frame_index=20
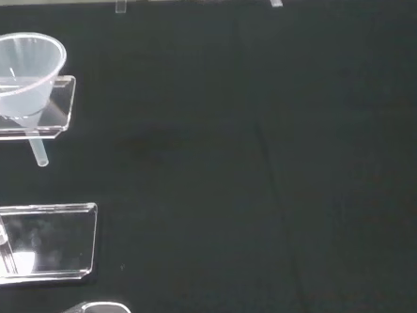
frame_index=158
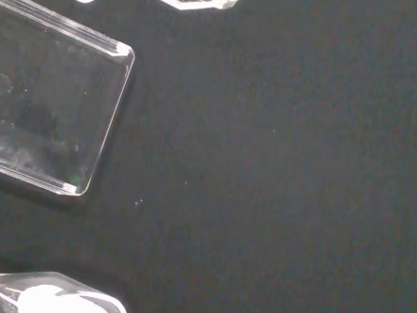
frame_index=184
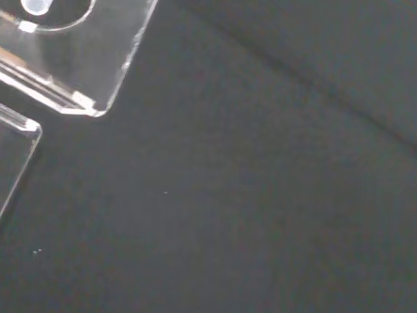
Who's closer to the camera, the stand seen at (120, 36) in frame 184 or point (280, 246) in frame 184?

stand seen at (120, 36) in frame 184

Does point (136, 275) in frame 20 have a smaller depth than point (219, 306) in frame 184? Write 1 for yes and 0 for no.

0

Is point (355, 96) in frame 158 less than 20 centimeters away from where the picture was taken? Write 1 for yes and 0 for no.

0

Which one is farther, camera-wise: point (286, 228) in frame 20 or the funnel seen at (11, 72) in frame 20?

point (286, 228) in frame 20

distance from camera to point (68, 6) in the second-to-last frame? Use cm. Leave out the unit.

33.4

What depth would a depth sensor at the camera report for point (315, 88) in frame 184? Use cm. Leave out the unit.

56.6

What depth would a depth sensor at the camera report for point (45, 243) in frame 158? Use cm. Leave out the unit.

29.2

